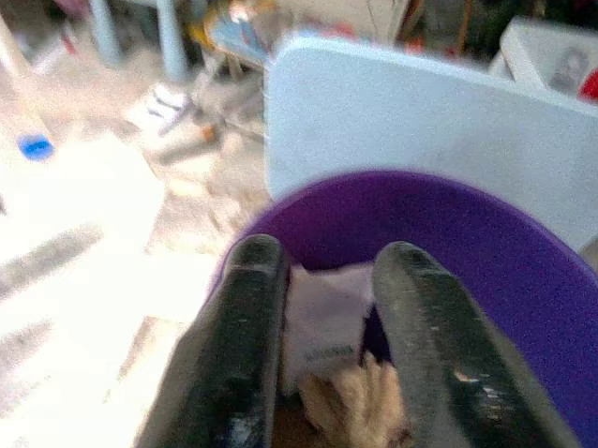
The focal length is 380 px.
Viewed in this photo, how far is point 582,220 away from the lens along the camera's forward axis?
378mm

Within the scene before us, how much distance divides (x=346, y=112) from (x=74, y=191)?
0.875m

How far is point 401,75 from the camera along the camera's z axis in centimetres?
32.2

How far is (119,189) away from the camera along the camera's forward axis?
99.5 centimetres

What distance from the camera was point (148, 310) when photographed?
81.6cm

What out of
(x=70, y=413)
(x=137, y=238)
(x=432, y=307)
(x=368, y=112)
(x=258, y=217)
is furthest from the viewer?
(x=137, y=238)

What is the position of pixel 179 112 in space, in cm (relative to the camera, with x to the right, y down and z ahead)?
(-37.4, -34.8, 119.2)

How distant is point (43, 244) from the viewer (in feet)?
2.885

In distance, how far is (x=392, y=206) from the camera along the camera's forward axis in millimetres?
318

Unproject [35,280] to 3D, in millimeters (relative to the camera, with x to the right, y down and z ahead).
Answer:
(-571, 123, 826)

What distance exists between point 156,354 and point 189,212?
0.364 metres

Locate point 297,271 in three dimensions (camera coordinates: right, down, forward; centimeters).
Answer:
(-0.1, 4.2, 34.1)

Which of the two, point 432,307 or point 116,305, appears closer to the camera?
point 432,307

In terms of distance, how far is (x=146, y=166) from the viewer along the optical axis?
1054 millimetres

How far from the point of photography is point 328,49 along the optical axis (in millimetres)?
323

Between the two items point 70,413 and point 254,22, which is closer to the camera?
point 70,413

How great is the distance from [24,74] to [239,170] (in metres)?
0.776

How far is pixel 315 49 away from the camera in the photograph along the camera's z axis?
32.5cm

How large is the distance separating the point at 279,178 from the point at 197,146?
30.59 inches

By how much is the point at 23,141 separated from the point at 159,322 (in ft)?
2.237

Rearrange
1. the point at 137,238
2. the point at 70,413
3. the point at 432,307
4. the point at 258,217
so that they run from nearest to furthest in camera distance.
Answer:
the point at 432,307 → the point at 258,217 → the point at 70,413 → the point at 137,238

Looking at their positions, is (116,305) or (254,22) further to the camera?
(254,22)
